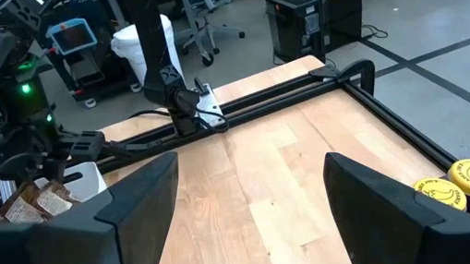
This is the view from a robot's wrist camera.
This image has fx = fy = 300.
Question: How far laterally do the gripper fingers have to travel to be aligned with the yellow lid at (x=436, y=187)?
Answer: right 22.2 cm

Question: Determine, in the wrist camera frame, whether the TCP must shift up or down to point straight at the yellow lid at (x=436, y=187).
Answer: down

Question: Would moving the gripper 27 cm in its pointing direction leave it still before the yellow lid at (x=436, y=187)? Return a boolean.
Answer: false

